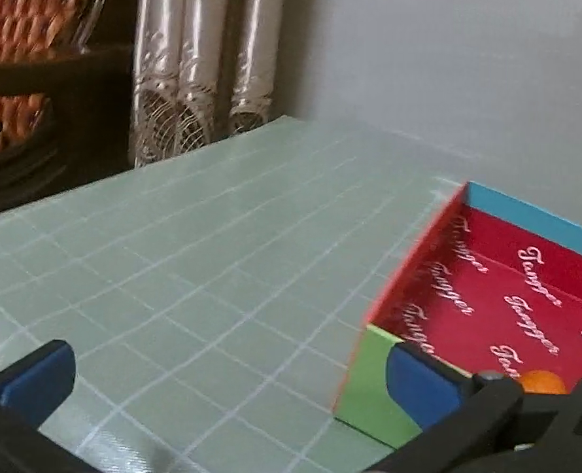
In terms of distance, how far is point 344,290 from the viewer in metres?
0.314

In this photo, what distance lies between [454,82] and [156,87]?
40.0 centimetres

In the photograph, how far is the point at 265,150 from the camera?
1.751 ft

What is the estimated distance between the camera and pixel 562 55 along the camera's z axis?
495 mm

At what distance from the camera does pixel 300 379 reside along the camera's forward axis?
0.775 ft

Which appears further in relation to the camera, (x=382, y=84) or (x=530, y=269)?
(x=382, y=84)

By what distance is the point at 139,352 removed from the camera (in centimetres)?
23.1

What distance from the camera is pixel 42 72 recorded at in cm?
55.3

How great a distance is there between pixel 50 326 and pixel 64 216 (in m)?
0.131

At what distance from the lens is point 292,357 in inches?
9.85

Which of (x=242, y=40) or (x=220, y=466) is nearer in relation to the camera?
(x=220, y=466)

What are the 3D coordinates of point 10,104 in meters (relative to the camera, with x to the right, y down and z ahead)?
(-0.463, -0.222, 0.697)

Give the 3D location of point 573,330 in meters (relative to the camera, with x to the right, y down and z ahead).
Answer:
(0.209, 0.068, 0.311)

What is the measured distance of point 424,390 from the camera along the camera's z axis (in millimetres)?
119

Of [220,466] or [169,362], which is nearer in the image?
[220,466]

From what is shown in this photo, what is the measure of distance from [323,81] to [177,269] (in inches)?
18.14

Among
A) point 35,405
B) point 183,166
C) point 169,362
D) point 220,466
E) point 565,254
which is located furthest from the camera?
point 183,166

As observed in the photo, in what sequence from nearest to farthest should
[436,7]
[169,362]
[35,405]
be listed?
[35,405], [169,362], [436,7]

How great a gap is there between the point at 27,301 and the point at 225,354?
116 millimetres

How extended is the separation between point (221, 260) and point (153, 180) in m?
0.134

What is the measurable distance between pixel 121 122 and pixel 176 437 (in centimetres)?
64.3

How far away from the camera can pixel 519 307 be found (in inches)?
12.86

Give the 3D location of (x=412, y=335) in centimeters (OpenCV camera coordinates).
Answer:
(7.3, 5.8, 28.1)
